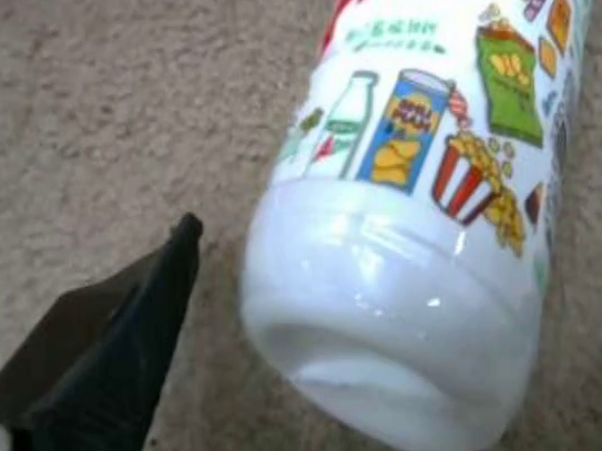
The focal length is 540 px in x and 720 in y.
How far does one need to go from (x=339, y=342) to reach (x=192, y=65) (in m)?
0.089

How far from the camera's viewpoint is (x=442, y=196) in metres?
0.073

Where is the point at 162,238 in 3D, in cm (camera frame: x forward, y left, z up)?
(13.0, 3.1, -0.2)

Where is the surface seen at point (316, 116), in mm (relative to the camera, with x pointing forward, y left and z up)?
(88, -3, 13)

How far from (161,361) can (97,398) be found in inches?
0.86

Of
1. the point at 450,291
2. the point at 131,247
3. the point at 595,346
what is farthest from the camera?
the point at 131,247

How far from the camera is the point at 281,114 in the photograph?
0.138 m

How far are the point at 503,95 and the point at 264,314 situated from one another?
44 mm

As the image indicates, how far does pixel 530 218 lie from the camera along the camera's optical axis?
0.255 ft

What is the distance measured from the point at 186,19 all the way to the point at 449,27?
91mm

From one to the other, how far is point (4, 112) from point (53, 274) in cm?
3.9

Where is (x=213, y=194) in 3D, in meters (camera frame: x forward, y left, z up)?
(0.133, 0.020, 0.005)

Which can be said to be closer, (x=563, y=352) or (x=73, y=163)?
(x=563, y=352)

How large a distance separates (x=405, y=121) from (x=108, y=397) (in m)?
0.057

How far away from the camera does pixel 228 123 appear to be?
13.9 cm

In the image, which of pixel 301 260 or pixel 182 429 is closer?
pixel 301 260

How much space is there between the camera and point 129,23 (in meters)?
0.157

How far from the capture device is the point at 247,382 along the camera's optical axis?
0.393 feet

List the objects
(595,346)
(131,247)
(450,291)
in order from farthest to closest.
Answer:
1. (131,247)
2. (595,346)
3. (450,291)

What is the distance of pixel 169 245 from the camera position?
0.374 feet

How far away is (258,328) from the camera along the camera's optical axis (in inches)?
3.33

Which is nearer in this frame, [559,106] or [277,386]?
[559,106]

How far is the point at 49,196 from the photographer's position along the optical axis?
13.9 centimetres
